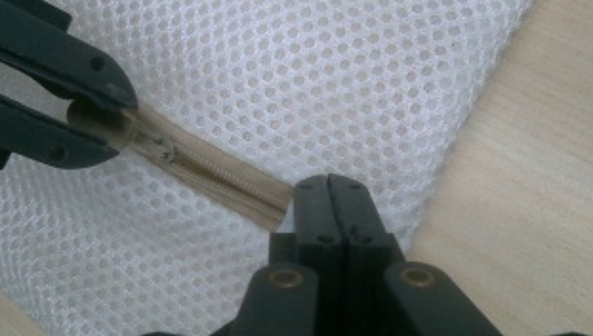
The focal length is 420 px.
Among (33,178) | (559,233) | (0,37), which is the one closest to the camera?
(0,37)

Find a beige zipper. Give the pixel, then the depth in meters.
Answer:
[208, 170], 0.117 meters

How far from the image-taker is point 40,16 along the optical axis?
8.9cm

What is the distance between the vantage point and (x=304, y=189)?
0.300 ft

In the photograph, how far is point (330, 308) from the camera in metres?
0.072

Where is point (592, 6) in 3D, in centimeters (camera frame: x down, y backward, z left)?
(-4.3, -11.2, -7.8)

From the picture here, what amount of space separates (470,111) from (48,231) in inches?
5.02

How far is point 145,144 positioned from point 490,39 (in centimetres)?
9.9

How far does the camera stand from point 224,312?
0.099 m

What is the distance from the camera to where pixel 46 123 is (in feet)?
0.280

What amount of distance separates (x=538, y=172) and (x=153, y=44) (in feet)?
0.377

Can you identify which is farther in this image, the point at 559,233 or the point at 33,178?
the point at 33,178

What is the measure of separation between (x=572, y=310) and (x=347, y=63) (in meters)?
0.085

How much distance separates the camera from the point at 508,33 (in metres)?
0.111

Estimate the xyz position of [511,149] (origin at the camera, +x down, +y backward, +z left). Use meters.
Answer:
(-0.005, -0.110, -0.057)

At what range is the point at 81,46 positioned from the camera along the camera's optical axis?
0.283 ft

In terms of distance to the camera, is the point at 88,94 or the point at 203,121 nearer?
the point at 88,94

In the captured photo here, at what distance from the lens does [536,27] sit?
113 mm
